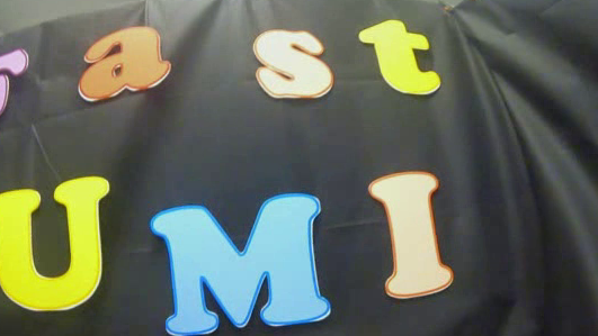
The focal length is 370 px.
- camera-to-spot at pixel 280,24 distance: 987 millimetres
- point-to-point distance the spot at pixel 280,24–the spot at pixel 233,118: 393 millimetres
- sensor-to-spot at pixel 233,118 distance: 842 millimetres
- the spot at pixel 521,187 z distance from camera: 845 millimetres
